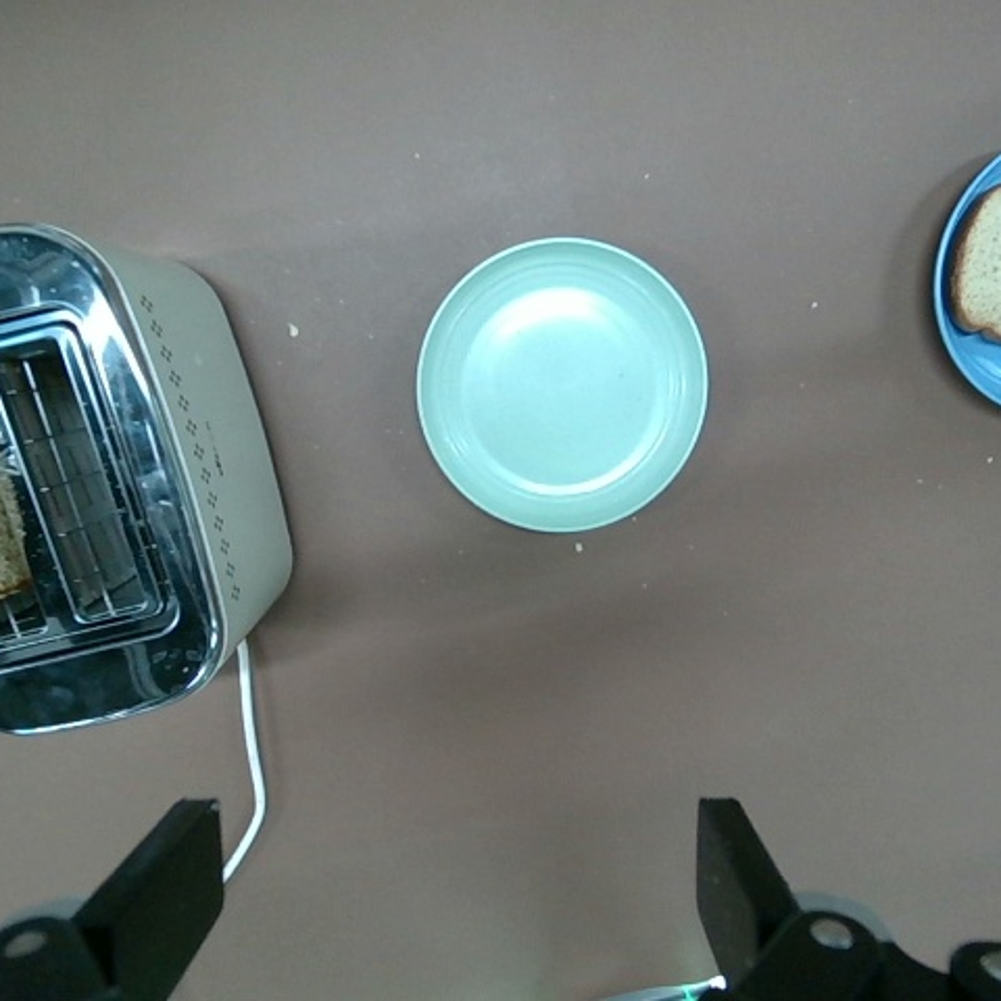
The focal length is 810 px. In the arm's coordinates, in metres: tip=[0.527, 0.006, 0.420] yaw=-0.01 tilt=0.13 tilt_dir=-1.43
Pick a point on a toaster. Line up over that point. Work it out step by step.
Toaster: at (92, 353)
Where the gripper would land: (487, 469)
Offset right in the image ≈ -0.182 m
Offset up in the image ≈ 0.090 m
Image right, in the arm's axes = (cos(yaw), sin(yaw)) = (cos(-0.01), sin(-0.01)) = (1.000, -0.010)
Image up, in the arm's axes = (-sin(yaw), cos(yaw)) = (0.010, 1.000)
Move = offset right × image right + offset up × image up = -0.182 × (1.000, -0.010) + 0.090 × (0.010, 1.000) = (-0.181, 0.092) m
Target = tip + move = (0.527, 0.006) + (-0.181, 0.092) = (0.346, 0.098) m
Length of the move = √((-0.181)² + 0.092²) = 0.203 m
Already lined up (within 0.02 m)? 0.203 ≥ 0.02, so no
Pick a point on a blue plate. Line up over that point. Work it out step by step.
Blue plate: at (564, 355)
Where the gripper would land: (487, 469)
Offset right in the image ≈ 0.056 m
Offset up in the image ≈ 0.078 m
Image right, in the arm's axes = (cos(yaw), sin(yaw)) = (cos(-0.01), sin(-0.01)) = (1.000, -0.010)
Image up, in the arm's axes = (-sin(yaw), cos(yaw)) = (0.010, 1.000)
Move = offset right × image right + offset up × image up = 0.056 × (1.000, -0.010) + 0.078 × (0.010, 1.000) = (0.057, 0.077) m
Target = tip + move = (0.527, 0.006) + (0.057, 0.077) = (0.584, 0.083) m
Length of the move = √(0.057² + 0.077²) = 0.096 m
Already lined up (within 0.02 m)? 0.096 ≥ 0.02, so no
